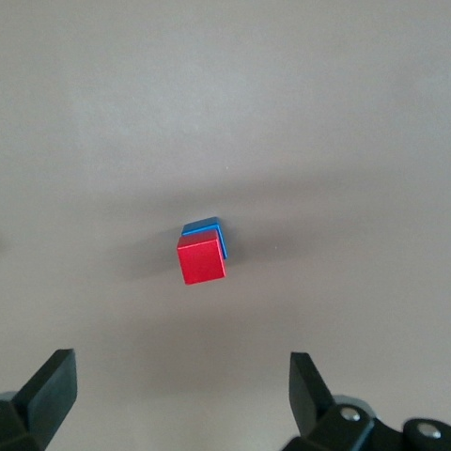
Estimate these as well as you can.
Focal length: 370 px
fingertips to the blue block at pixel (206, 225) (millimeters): 320
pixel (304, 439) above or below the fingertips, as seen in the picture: below
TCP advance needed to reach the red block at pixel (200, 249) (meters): 0.26
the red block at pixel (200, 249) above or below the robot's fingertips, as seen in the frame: above
